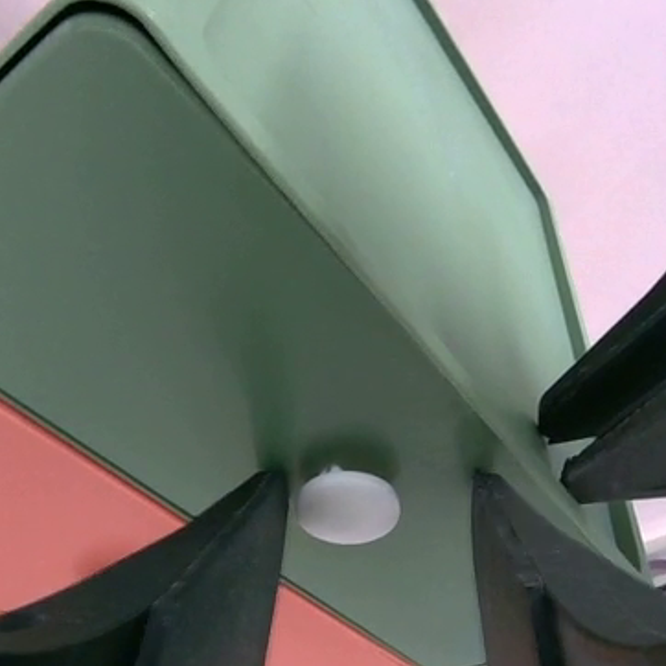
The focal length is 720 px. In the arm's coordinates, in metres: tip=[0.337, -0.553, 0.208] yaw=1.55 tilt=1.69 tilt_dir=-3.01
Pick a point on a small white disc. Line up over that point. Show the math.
Small white disc: at (350, 505)
Going straight down, the gripper lands at: (371, 487)
Gap right in the picture: about -0.008 m
Gap up in the picture: about -0.010 m
Picture right, in the arm's axes = (cos(yaw), sin(yaw)) = (cos(1.55), sin(1.55)) = (0.021, 1.000)
Picture up, in the arm's axes = (-sin(yaw), cos(yaw)) = (-1.000, 0.021)
Move = gap right * picture right + gap up * picture up = -0.008 * (0.021, 1.000) + (-0.010) * (-1.000, 0.021) = (0.010, -0.008) m
Target = tip + move = (0.337, -0.553) + (0.010, -0.008) = (0.347, -0.561) m
Length of the move = sqrt(0.010^2 + (-0.008)^2) = 0.013 m
Lined up to begin with (within 0.02 m)? 0.013 < 0.02, so yes
